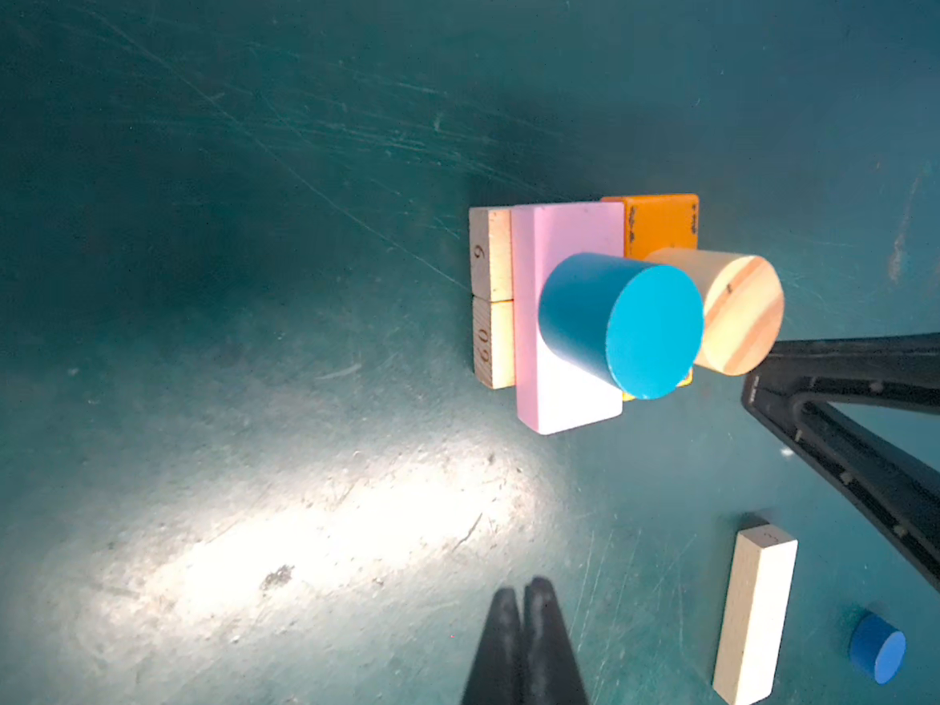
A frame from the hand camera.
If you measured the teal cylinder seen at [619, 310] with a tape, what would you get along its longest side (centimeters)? 4.2
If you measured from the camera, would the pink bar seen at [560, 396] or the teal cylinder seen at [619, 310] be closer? teal cylinder
